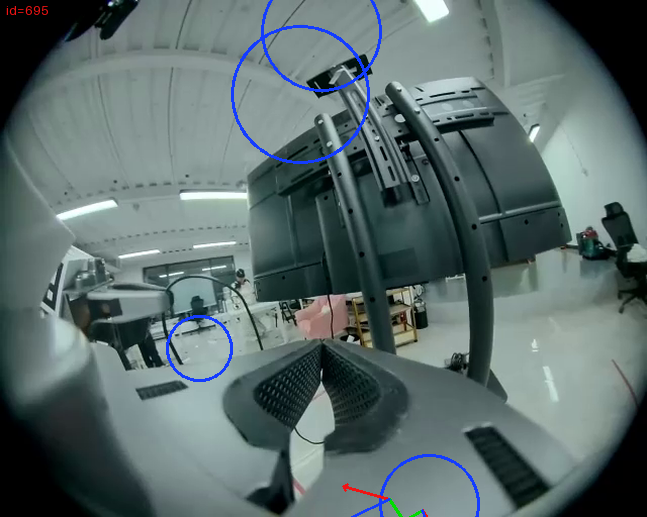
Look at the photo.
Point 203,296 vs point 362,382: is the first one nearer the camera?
no
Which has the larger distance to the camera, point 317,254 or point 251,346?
point 251,346
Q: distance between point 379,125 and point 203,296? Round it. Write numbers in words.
two hundred forty inches
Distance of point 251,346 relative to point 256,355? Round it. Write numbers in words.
one hundred twenty-three inches
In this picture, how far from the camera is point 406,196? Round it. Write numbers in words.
thirteen inches
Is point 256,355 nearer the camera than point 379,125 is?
yes
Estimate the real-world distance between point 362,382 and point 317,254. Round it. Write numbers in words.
sixteen inches
